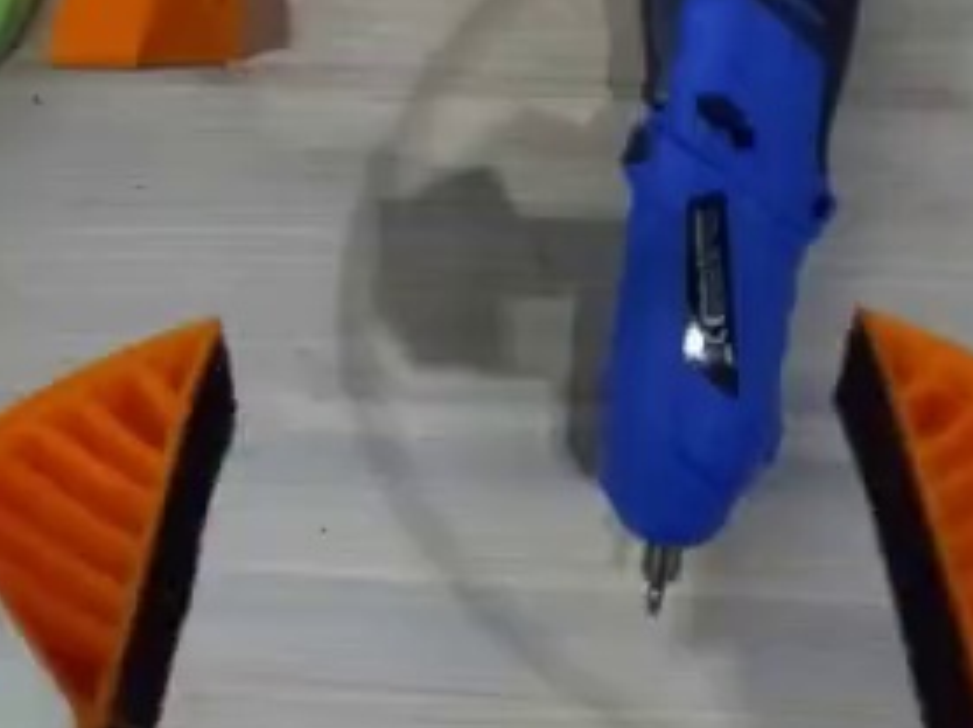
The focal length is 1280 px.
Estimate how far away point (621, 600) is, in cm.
38.4
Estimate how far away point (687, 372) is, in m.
0.324
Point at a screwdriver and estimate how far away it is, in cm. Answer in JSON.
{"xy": [729, 180], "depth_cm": 31.6}
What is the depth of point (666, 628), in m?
0.385
